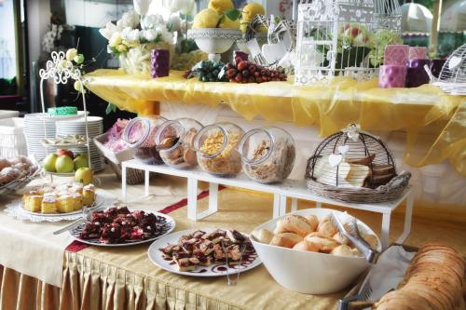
Q: Width of the white ceramic bowl located at [310, 262] please. [feet]
A: 1
Q: Can u tell how long the wicker basket located at [355, 168] is
[feet]
A: 1
Q: Sanity check: how long is the round platter located at [198, 269] really in feet?
A: 1
